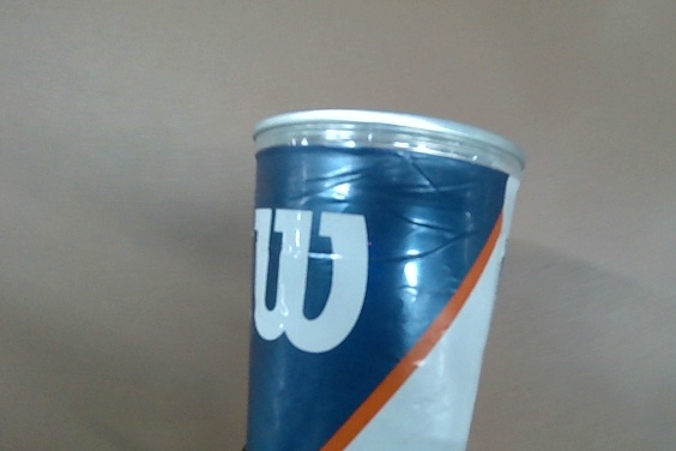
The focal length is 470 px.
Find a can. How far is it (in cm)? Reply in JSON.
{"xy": [381, 223], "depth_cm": 8.5}
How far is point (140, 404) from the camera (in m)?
0.264
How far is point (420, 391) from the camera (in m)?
0.091
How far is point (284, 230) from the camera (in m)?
0.090
